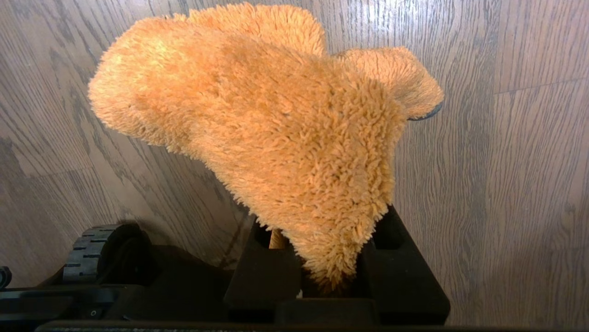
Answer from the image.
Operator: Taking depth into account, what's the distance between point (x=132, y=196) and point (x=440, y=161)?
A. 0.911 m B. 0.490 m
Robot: B
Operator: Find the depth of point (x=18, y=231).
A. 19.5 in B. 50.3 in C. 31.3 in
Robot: A
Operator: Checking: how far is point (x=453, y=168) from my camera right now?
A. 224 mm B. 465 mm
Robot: B
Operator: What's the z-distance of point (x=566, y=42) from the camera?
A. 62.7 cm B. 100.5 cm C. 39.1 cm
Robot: C
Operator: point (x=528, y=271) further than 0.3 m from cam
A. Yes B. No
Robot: A
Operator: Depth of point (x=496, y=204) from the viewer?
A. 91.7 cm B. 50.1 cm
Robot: B
